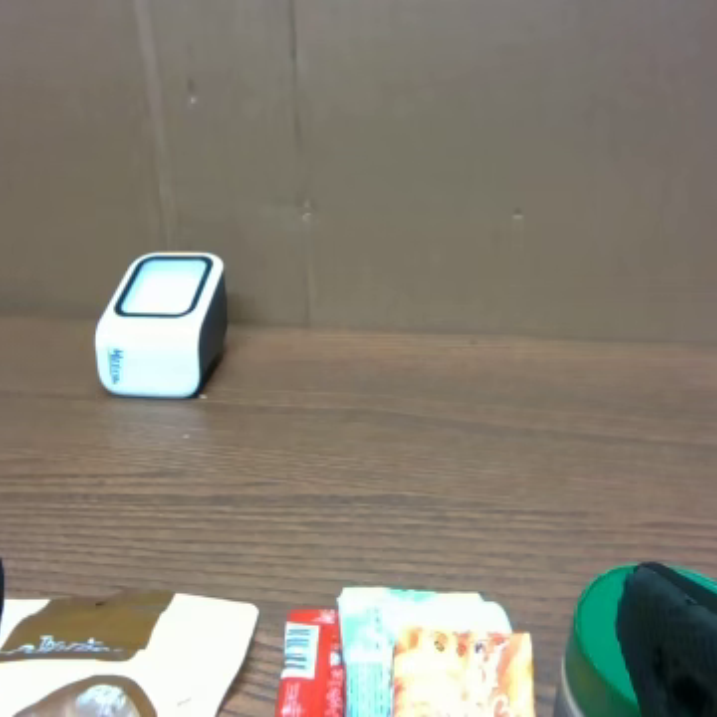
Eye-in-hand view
the printed barcode distance from fingertips: 231 mm
